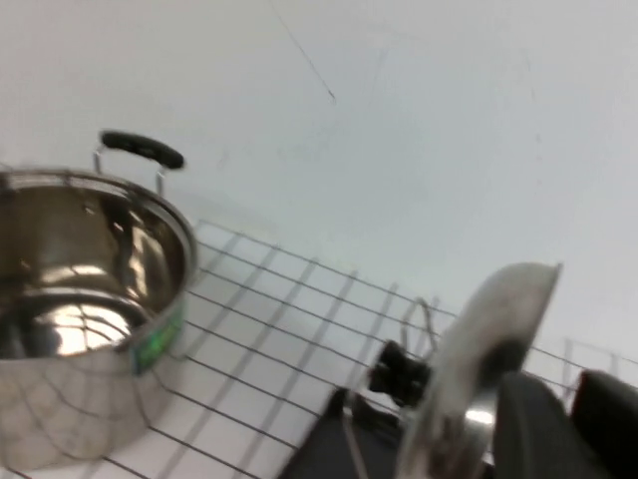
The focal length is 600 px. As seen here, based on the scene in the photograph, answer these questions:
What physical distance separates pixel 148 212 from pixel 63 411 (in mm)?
186

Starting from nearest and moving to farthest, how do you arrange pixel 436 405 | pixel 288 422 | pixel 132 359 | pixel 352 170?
pixel 436 405 < pixel 132 359 < pixel 288 422 < pixel 352 170

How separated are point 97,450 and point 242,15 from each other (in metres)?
0.382

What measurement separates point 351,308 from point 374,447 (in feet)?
0.558

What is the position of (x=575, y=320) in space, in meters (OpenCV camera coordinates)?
(0.271, 0.071, 0.638)

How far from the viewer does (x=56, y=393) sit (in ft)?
1.261

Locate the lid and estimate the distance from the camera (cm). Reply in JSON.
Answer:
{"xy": [488, 329], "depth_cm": 33.4}

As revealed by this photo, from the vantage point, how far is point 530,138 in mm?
526

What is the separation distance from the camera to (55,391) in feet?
1.255

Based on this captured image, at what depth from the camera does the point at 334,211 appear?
649mm

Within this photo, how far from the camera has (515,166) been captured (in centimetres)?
54.8

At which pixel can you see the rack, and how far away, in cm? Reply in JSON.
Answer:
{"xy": [335, 449], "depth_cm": 49.9}

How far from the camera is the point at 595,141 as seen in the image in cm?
51.5

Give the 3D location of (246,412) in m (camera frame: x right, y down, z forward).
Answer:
(-0.059, 0.135, 0.513)

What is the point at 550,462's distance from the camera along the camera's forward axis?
83mm

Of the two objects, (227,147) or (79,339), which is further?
(227,147)

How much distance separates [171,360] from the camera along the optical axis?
1.541 feet

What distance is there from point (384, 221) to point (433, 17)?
0.707 feet

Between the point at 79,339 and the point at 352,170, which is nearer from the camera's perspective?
the point at 79,339
